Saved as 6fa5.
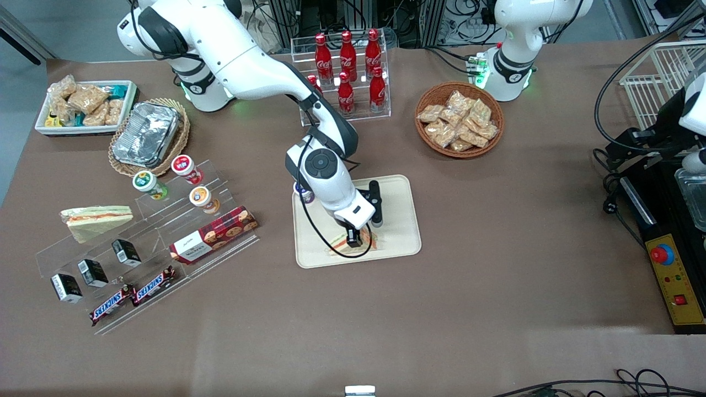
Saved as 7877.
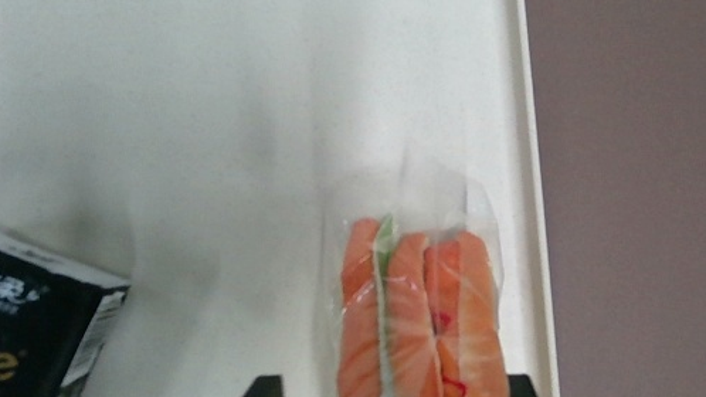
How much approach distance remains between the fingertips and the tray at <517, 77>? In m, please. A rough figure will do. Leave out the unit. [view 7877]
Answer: 0.09
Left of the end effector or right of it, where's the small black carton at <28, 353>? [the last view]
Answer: left
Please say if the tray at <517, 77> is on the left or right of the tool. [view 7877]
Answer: right
